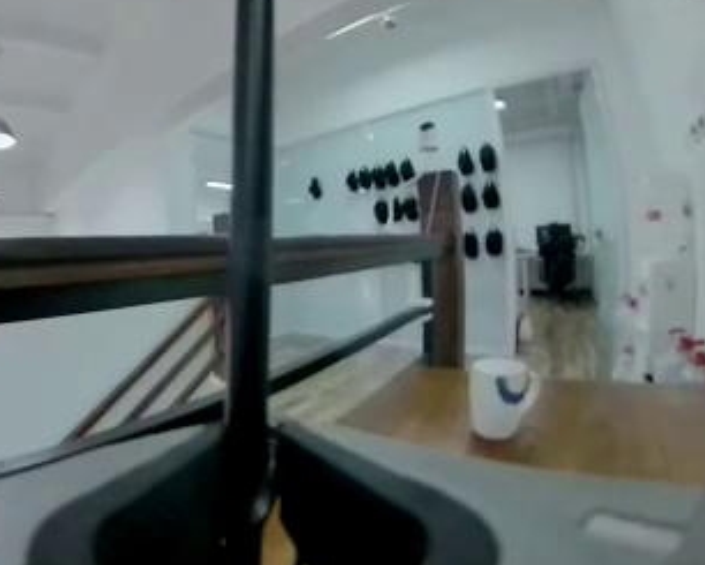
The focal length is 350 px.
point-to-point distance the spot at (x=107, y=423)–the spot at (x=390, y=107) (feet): 12.4
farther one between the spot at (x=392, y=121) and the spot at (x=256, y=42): spot at (x=392, y=121)
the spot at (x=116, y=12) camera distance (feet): 8.1
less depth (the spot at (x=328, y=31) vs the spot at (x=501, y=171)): spot at (x=328, y=31)
